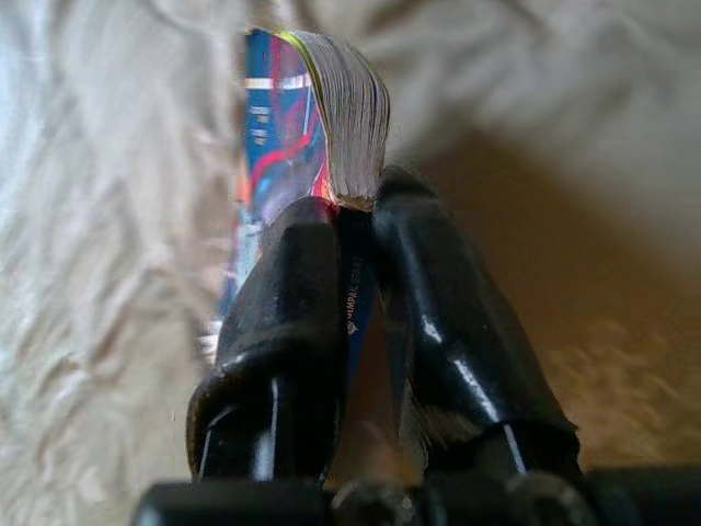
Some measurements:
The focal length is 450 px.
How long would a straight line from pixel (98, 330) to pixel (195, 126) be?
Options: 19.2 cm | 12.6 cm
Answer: 19.2 cm
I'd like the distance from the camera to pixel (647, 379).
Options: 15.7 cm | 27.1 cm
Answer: 15.7 cm
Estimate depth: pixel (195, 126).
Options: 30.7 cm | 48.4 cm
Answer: 30.7 cm
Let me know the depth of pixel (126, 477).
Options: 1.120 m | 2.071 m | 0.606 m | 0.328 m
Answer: 0.328 m
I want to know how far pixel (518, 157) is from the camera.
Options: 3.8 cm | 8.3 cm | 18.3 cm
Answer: 18.3 cm
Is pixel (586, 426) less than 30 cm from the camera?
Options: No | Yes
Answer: Yes
